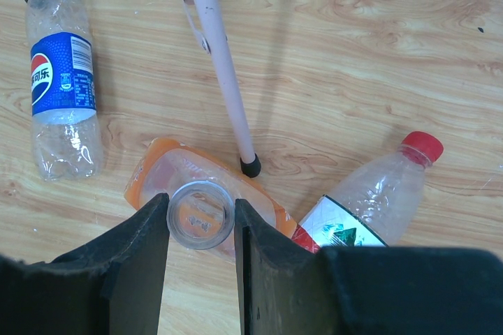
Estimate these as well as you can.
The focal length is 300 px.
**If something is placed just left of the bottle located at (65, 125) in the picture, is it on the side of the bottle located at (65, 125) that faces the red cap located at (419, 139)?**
no

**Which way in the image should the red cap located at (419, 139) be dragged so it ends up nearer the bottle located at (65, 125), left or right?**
left

